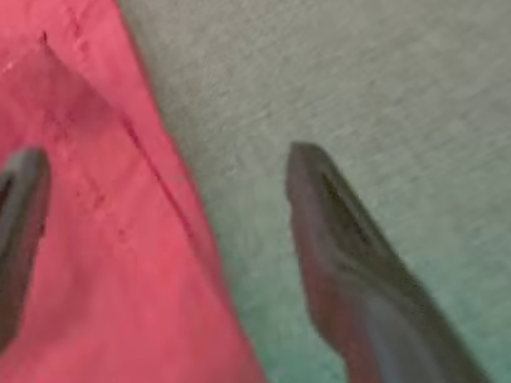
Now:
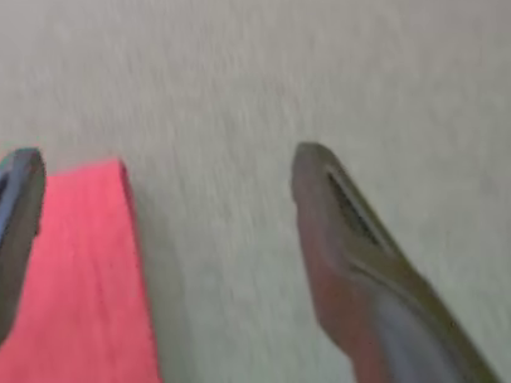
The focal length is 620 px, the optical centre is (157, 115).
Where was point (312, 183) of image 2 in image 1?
on the gripper
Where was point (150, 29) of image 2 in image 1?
out of view
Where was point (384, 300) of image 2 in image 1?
on the gripper
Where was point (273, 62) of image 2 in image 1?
out of view
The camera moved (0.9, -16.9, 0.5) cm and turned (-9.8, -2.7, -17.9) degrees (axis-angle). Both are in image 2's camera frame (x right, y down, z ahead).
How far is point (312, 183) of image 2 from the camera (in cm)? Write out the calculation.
Same point in image 1: it moves with the camera, so can't triangulate
Depth ~ 9.7 cm
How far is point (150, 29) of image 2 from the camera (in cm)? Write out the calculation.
Same point in image 1: out of view, so can't triangulate
Depth ~ 25.7 cm
